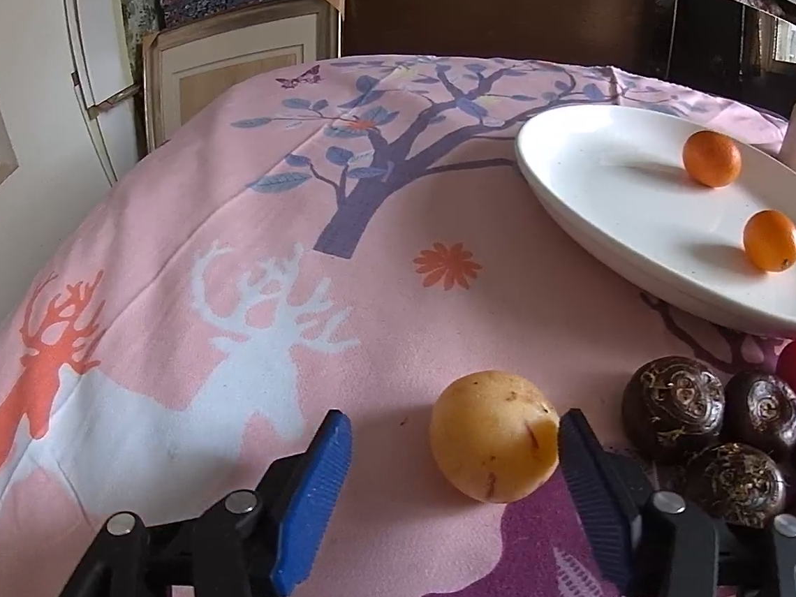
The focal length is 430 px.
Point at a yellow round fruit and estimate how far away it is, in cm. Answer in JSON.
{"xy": [494, 445], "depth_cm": 11.3}
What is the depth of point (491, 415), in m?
0.116
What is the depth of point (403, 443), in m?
0.144
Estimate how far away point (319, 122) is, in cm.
34.6
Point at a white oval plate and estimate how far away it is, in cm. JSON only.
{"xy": [606, 182], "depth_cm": 26.8}
